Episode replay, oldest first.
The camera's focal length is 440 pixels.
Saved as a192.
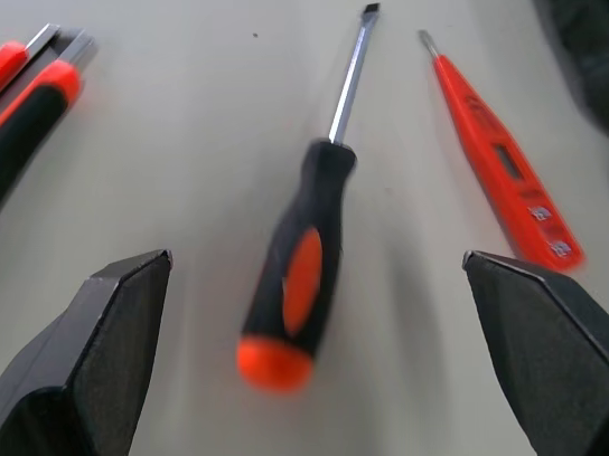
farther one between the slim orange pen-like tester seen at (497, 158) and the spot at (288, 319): the slim orange pen-like tester seen at (497, 158)
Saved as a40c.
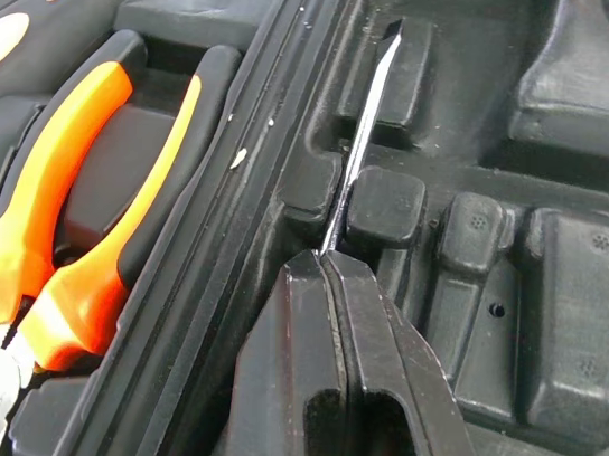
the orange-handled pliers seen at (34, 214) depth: 11 centimeters
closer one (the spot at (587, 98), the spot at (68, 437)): the spot at (68, 437)
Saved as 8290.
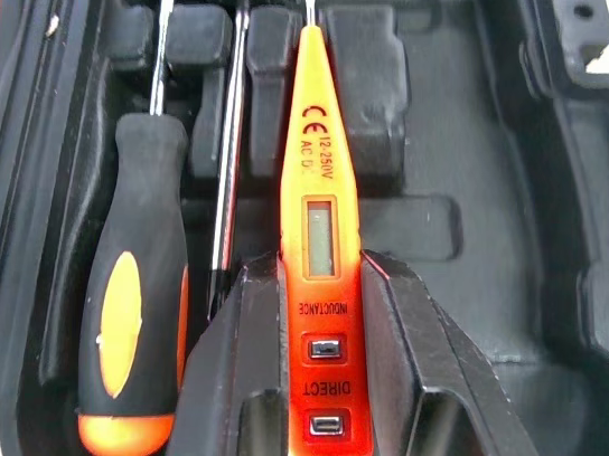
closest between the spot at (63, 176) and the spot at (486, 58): the spot at (63, 176)
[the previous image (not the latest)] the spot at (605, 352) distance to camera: 9 centimeters
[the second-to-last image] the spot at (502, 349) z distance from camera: 10 centimeters
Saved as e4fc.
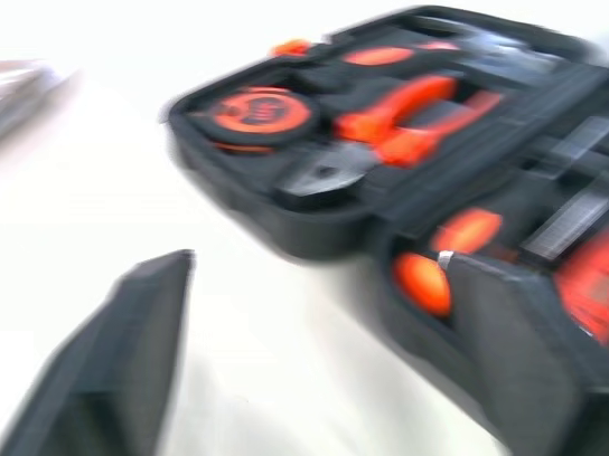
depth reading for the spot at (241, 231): 20 centimeters
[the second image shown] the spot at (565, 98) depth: 12 centimeters
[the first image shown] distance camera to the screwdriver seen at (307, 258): 11 centimeters
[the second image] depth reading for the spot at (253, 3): 13 centimeters
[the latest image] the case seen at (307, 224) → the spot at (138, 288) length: 10 centimeters
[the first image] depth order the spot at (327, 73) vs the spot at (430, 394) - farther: the spot at (327, 73)
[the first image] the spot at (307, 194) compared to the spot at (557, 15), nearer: the spot at (307, 194)
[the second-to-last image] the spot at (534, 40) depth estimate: 12 centimeters
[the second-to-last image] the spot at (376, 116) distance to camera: 12 centimeters
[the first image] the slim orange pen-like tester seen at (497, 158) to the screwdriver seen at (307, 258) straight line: 9 centimeters
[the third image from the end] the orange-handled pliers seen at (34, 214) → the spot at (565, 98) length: 14 centimeters
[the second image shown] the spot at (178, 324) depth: 9 centimeters
